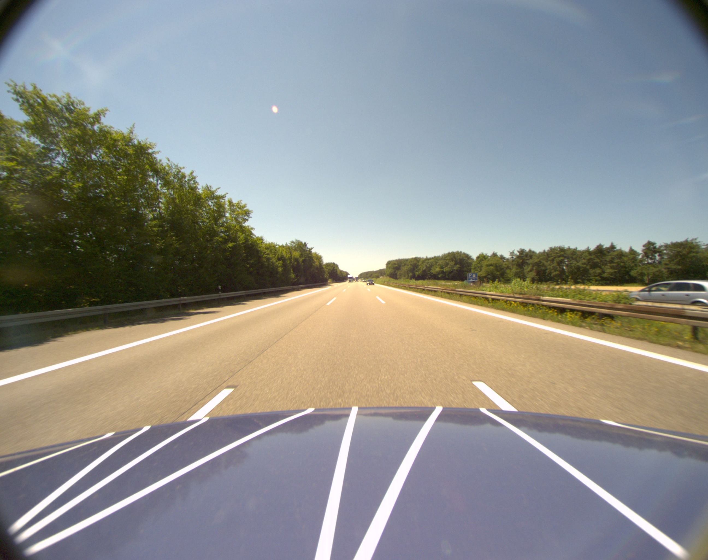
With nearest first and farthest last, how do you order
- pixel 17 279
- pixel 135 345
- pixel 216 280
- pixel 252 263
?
pixel 135 345 < pixel 17 279 < pixel 216 280 < pixel 252 263

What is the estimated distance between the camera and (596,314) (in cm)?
707

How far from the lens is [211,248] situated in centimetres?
1930

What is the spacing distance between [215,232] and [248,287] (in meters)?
6.34

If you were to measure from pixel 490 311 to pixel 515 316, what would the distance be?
1708mm

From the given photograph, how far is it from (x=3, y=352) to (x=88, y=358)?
3050 mm

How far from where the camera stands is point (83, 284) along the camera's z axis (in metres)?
11.0

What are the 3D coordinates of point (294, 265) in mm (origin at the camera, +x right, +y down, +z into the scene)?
(-11642, -3192, 47257)

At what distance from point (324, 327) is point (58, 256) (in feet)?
33.4

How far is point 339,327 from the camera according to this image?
8614 millimetres

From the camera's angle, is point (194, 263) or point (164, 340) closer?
point (164, 340)

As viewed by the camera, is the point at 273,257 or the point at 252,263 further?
the point at 273,257

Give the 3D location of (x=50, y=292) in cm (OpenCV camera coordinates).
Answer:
(-1177, 37, 962)

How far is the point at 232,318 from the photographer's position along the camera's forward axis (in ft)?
37.4

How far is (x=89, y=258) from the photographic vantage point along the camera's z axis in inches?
449

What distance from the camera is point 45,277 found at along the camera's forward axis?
905cm

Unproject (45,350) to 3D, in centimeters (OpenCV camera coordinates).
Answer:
(-818, 178, 656)

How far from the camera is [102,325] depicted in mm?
10473

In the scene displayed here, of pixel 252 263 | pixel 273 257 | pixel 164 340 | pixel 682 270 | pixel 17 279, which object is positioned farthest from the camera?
pixel 682 270

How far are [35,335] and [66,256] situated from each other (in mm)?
3022

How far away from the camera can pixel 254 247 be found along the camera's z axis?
26390 millimetres

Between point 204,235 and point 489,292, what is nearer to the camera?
point 489,292

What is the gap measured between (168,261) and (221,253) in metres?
5.74
